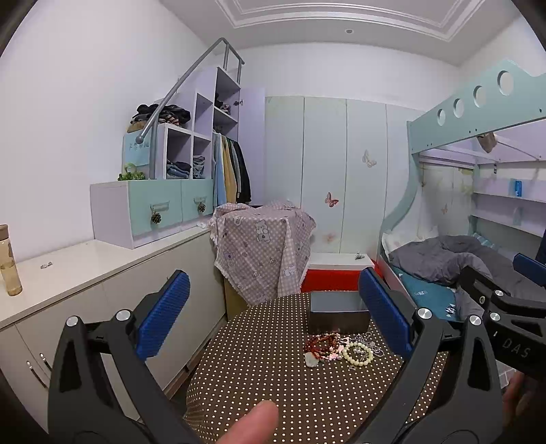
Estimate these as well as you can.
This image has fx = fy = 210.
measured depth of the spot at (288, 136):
1.82 m
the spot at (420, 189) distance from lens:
1.63 m
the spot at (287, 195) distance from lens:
1.89 m
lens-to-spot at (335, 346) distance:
0.35 m
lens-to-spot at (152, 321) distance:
0.07 m
